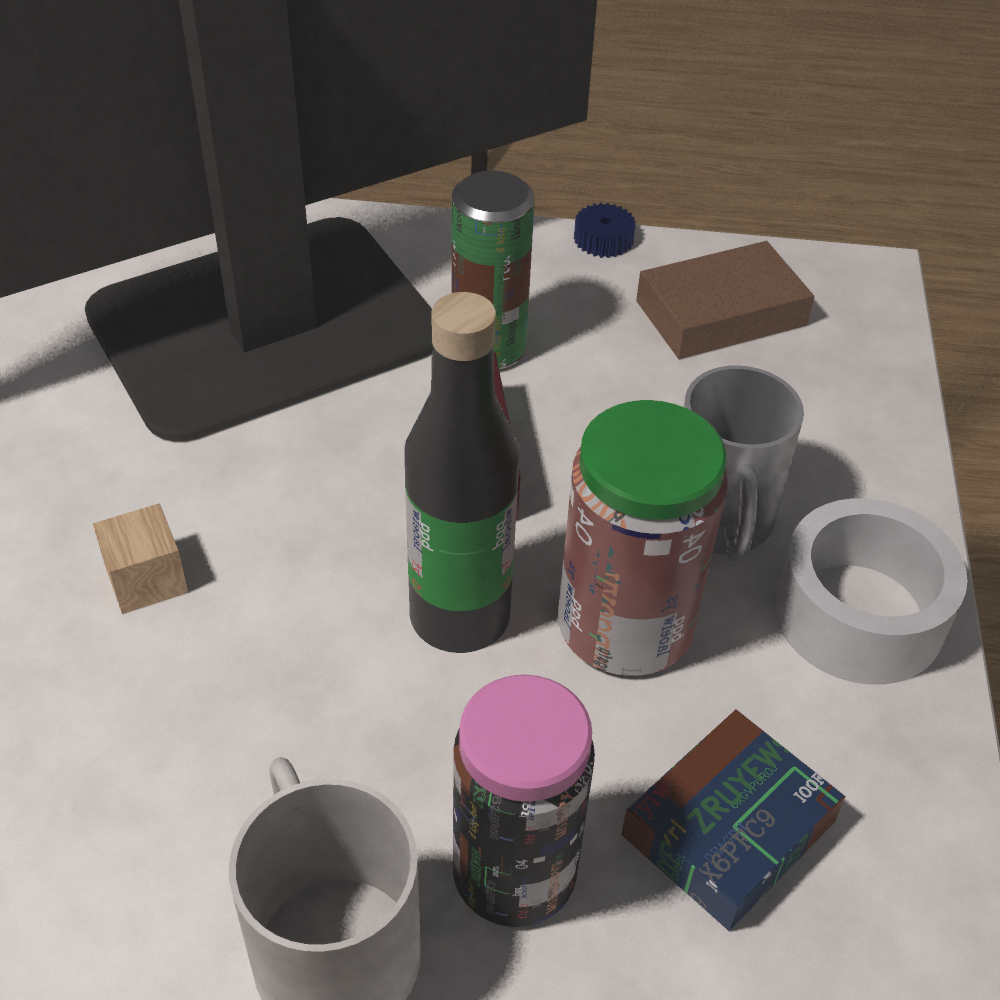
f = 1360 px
dist pixel [573, 594] to the mug seen at [749, 467] ... 12.8 cm
the bottle seen at [461, 487] depth estimate ... 68.6 cm
farther item, the monitor seen at [244, 166] vs the box seen at [732, 818] ... the monitor
